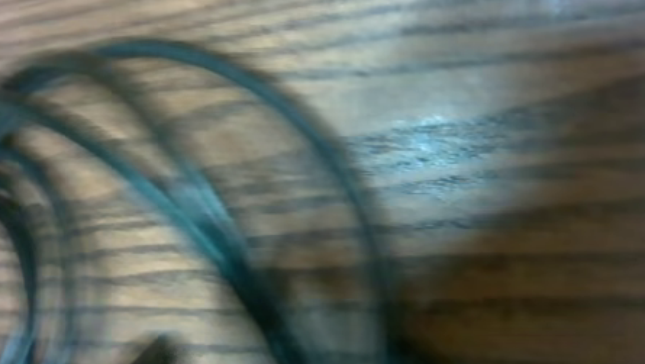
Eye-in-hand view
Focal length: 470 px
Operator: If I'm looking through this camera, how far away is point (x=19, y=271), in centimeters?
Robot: Maybe 14 centimeters.
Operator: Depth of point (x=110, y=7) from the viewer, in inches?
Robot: I'd say 4 inches.
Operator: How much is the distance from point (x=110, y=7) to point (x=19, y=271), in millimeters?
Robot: I'd say 86 millimeters.
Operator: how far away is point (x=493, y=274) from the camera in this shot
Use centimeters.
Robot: Somewhere near 9 centimeters.
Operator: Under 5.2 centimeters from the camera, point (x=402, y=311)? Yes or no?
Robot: no
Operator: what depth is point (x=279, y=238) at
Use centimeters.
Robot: Approximately 10 centimeters.
